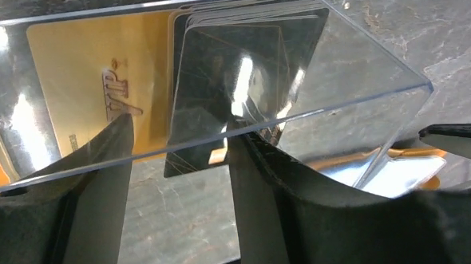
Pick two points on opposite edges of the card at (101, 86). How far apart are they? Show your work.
True span ≈ 4.5 cm
Edge pixels: (43, 93), (168, 80)
Span in pixels = √((168 - 43)² + (93 - 80)²) = 126 px
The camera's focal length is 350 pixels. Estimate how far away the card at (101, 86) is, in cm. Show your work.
Depth = focal length · true span / span in pixels = 350 · 4.5 / 126 = 12.5 cm
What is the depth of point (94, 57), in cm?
12.3
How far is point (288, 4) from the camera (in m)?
0.144
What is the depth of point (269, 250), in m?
0.079
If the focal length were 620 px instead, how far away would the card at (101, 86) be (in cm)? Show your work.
Depth = focal length · true span / span in pixels = 620 · 4.5 / 126 = 22.1 cm
